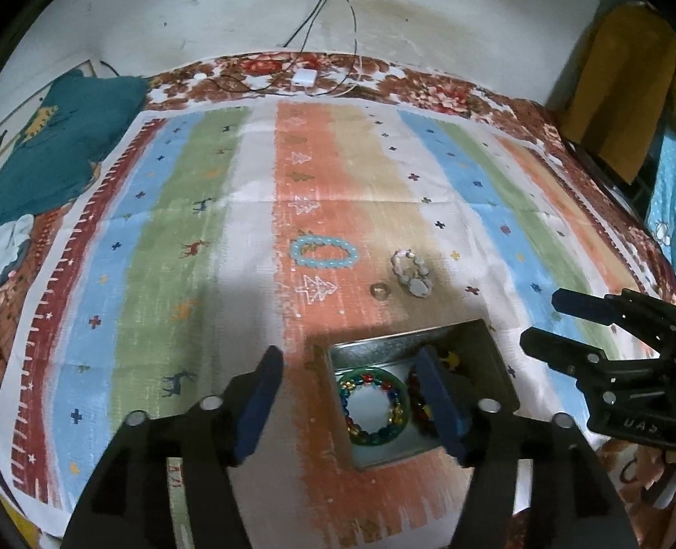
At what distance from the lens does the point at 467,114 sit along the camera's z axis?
75.2 cm

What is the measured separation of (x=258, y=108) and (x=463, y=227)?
52.9 cm

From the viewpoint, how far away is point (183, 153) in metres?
0.421

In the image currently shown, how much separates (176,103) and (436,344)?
0.838 m

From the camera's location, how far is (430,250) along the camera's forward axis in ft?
1.135

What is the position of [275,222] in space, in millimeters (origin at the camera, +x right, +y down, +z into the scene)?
(-80, -67, 339)

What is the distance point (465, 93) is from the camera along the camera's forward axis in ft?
2.606

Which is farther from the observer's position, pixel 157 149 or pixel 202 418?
pixel 157 149

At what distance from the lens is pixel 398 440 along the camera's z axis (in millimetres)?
203

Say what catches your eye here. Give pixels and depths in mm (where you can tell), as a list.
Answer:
- blue bracelet (324, 252)
- small ring (380, 291)
- multicolour bracelet (373, 407)
- pale bracelet (411, 273)
- striped cloth (176, 239): 301 mm
- tin (492, 346): 200 mm

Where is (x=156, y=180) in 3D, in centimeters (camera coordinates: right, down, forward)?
(-30.8, -16.1, 37.1)

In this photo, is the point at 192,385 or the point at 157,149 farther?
the point at 157,149

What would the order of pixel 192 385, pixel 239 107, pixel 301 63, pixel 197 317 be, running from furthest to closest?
pixel 301 63, pixel 239 107, pixel 197 317, pixel 192 385

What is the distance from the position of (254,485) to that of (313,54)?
1109 millimetres

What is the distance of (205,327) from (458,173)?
508 mm

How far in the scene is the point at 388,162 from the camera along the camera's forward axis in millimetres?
466

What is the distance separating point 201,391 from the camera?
0.202 m

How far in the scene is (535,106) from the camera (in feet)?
2.676
